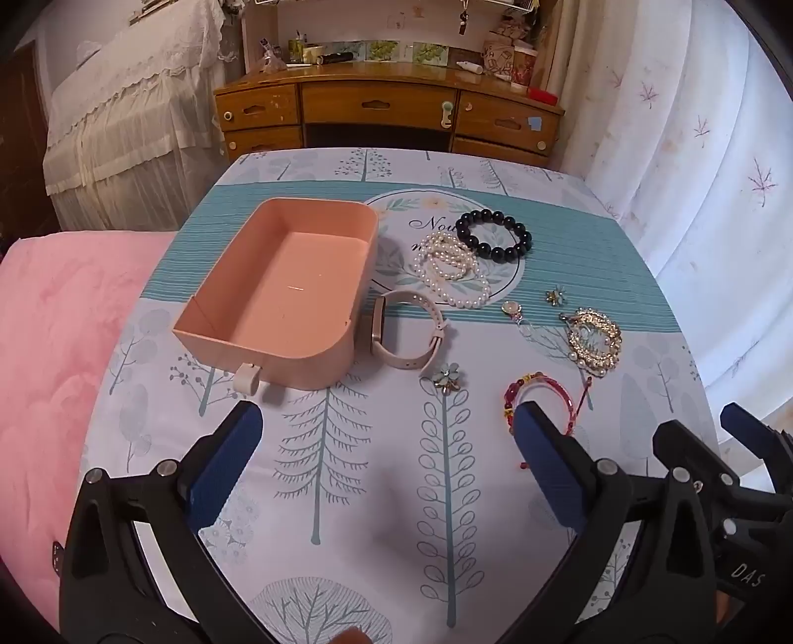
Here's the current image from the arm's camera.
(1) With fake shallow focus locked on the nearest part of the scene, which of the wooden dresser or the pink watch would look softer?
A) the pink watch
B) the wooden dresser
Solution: B
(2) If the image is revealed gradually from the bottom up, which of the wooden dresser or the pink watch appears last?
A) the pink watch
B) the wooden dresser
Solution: B
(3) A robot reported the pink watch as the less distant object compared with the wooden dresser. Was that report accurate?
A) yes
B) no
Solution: A
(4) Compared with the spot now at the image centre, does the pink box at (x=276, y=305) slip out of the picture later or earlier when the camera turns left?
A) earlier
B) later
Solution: B
